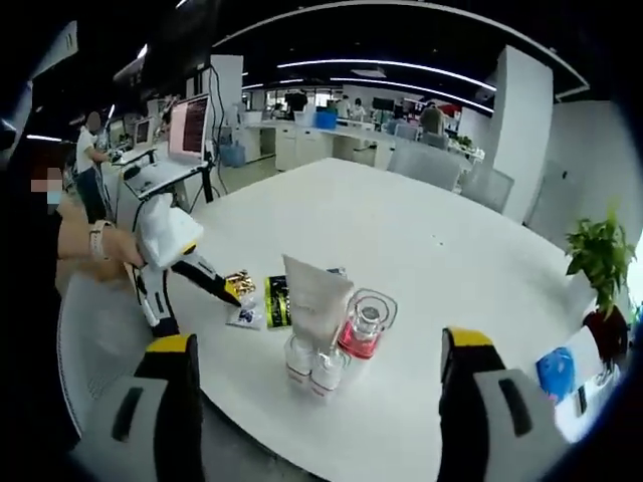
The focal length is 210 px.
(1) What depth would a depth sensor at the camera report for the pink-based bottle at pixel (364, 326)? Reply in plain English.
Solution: The distance between the camera and the pink-based bottle at pixel (364, 326) comes out to 0.5 feet.
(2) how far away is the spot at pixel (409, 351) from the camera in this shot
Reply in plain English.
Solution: Relative to the camera, the spot at pixel (409, 351) sits at a depth of 0.9 feet.
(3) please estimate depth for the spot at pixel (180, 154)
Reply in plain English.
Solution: Along the camera's viewing axis, the spot at pixel (180, 154) is 2.1 feet out.
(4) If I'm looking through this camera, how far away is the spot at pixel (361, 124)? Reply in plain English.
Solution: Along the camera's viewing axis, the spot at pixel (361, 124) is 14.2 feet out.
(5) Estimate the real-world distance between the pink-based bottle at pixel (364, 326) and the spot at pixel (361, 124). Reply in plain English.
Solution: The pink-based bottle at pixel (364, 326) and the spot at pixel (361, 124) sit about 16.7 feet from each other.
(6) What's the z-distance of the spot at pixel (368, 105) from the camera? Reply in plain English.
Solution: Relative to the camera, the spot at pixel (368, 105) sits at a depth of 15.0 feet.
